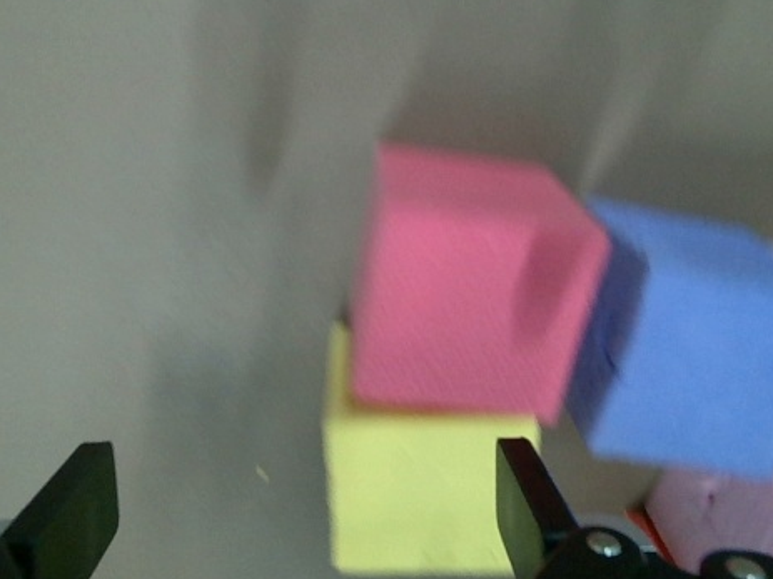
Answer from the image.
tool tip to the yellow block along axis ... 3 centimetres
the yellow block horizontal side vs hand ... right
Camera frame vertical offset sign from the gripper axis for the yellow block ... down
